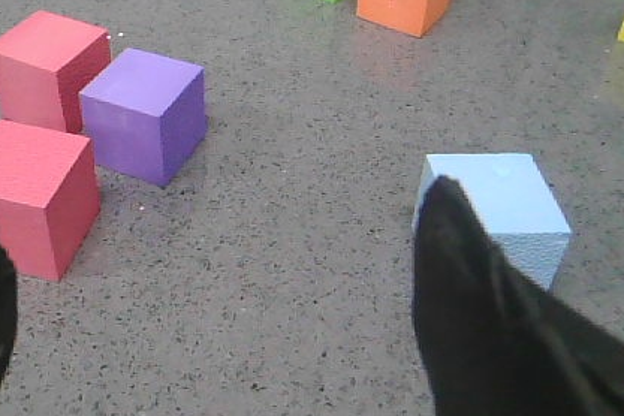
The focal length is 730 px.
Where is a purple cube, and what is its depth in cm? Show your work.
Location: (144, 106)
Endpoints: (122, 173), (161, 55)
Span in the image = √((161 − 122)² + (173 − 55)²) = 124 px
Real span ≈ 8.3 cm
Depth = focal length × real span / span in the image = 730 × 8.3 / 124 = 48.9 cm
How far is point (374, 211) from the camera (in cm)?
46.6
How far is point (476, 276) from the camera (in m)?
0.094
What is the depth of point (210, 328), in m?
0.398
